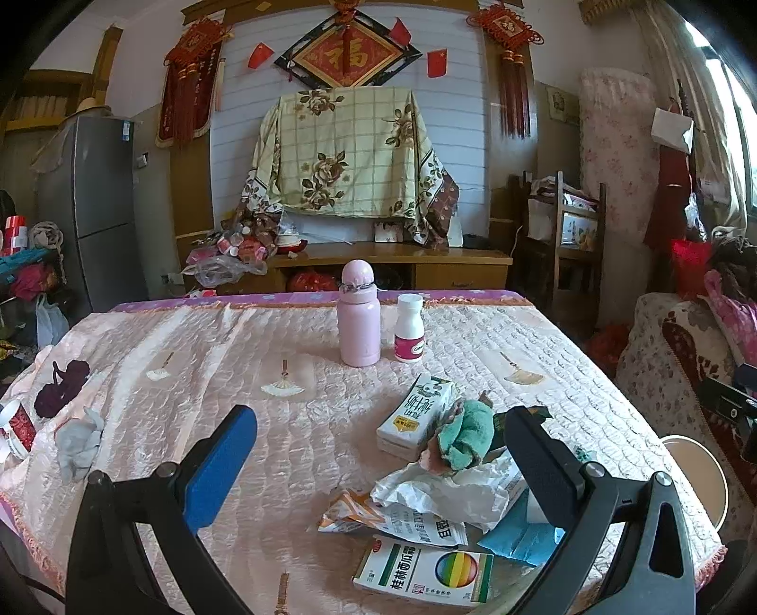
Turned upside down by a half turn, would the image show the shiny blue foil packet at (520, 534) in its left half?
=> yes
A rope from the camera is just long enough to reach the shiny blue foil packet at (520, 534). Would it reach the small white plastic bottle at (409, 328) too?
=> no
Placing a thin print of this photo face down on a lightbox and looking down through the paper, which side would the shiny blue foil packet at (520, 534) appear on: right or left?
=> left
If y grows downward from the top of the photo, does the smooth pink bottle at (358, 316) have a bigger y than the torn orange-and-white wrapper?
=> no
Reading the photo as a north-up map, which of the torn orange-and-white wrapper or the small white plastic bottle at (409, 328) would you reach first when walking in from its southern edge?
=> the torn orange-and-white wrapper
